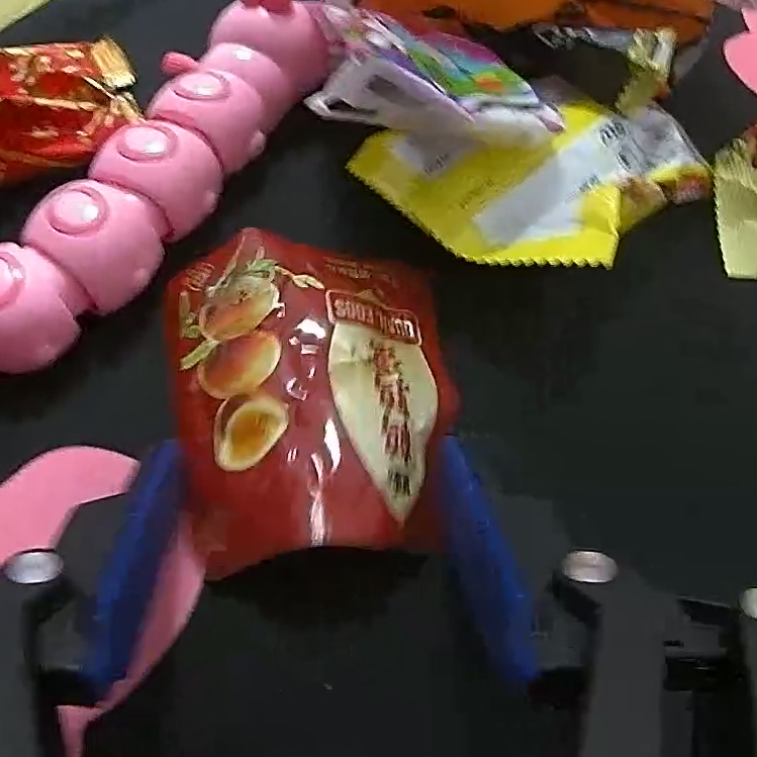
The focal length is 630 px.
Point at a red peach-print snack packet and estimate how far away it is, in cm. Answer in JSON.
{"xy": [307, 380], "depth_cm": 11.3}
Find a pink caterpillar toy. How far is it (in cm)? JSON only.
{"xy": [126, 178], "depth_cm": 14.5}
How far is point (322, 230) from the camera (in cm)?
16.4
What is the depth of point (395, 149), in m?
0.16
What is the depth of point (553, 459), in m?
0.13
